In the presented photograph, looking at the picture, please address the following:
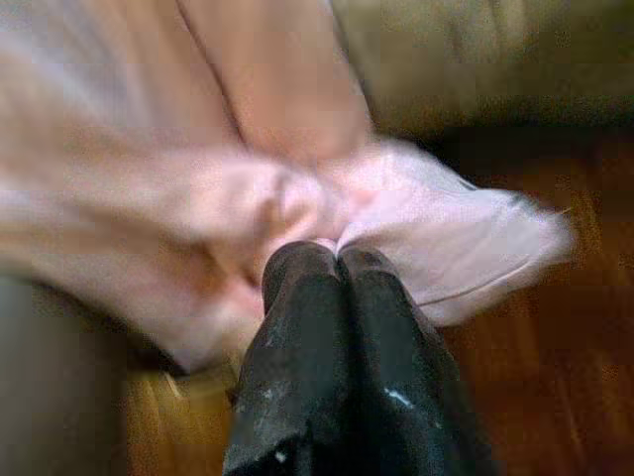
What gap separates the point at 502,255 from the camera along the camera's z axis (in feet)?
0.343

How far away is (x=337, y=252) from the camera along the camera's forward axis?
0.097 meters

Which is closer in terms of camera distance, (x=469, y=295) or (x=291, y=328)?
(x=291, y=328)

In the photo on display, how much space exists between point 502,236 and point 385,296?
54 mm

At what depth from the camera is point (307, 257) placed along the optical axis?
79 mm

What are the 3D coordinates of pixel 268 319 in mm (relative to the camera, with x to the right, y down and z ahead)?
(-7, 14, 64)

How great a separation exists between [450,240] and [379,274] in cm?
4.0

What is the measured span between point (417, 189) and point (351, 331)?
61 mm

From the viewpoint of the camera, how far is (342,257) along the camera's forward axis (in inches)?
3.36

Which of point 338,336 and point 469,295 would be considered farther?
point 469,295

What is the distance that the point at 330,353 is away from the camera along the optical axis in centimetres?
5.7

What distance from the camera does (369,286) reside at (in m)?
0.070

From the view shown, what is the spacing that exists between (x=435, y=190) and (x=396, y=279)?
4.5 centimetres

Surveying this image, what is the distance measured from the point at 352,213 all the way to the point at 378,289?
54 millimetres

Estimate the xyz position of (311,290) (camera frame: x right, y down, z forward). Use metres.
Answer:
(0.000, 0.009, 0.066)

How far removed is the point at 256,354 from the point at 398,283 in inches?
1.17

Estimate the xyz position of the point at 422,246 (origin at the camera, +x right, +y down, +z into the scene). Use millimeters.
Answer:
(29, 3, 106)

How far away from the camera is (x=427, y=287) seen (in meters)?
0.107

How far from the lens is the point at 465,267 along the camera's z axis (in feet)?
0.346

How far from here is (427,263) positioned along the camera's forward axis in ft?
0.347
